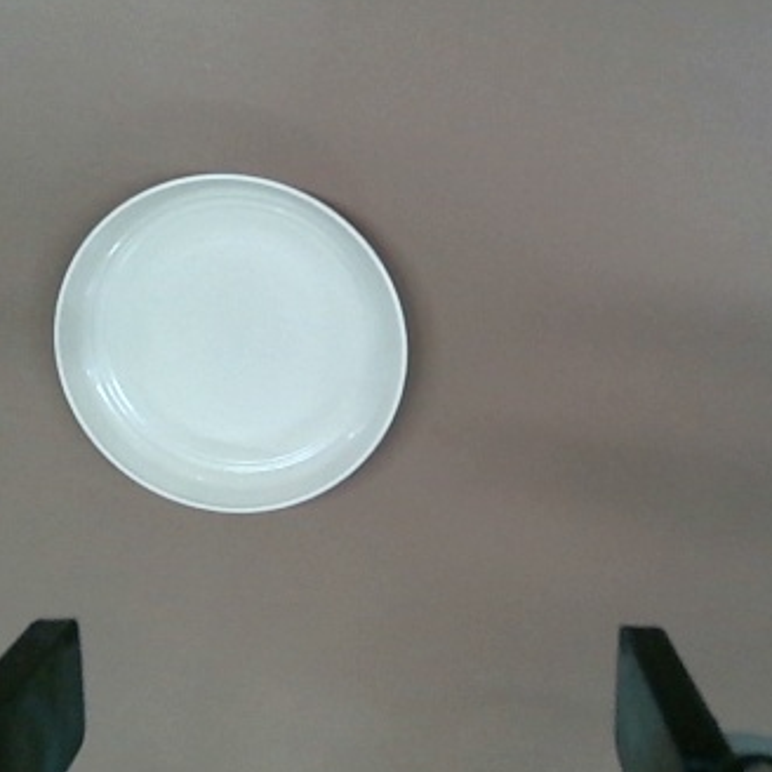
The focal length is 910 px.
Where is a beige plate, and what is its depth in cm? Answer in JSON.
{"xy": [231, 342], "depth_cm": 53.0}
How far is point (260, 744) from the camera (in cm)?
60.3
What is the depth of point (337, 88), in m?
0.498
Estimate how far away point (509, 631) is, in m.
0.578
